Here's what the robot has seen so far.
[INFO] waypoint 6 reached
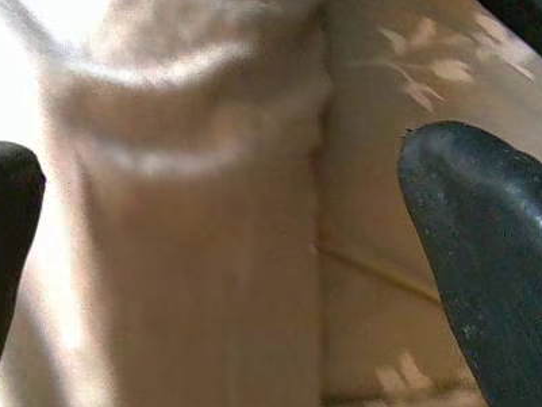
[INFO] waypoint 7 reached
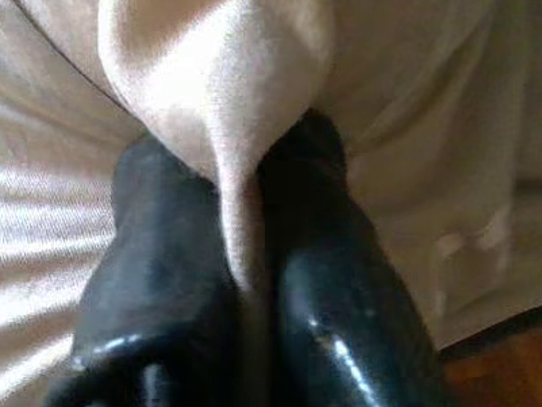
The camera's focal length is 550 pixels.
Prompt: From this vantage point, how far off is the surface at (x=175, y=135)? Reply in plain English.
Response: It's about 0.062 metres away.

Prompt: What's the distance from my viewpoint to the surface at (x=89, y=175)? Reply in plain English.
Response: Roughly 0.090 metres.

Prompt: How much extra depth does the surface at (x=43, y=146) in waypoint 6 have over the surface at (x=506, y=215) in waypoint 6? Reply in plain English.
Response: The surface at (x=43, y=146) in waypoint 6 is farther by 0.065 metres.

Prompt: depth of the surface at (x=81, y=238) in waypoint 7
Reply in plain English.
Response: Looks like 0.090 metres.

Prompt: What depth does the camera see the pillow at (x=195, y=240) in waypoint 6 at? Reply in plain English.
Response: It's roughly 0.151 metres from the lens.

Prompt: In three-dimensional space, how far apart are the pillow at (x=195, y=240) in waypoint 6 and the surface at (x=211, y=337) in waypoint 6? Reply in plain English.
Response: Around 0.027 metres, point to point.

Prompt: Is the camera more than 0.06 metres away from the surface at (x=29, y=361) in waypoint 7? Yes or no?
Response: Yes.

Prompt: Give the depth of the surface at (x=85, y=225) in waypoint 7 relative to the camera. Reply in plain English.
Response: About 0.090 metres from the camera.

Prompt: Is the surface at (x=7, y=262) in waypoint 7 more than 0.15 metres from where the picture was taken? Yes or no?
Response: No.

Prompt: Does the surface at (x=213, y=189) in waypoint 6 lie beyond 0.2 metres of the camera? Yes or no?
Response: No.

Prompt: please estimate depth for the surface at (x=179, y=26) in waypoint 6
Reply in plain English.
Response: I'd say 0.188 metres.

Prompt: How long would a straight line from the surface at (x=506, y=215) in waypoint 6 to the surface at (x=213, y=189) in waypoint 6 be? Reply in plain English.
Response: Straight line: 0.100 metres.

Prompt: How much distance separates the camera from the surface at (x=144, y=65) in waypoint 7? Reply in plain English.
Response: Roughly 0.063 metres.

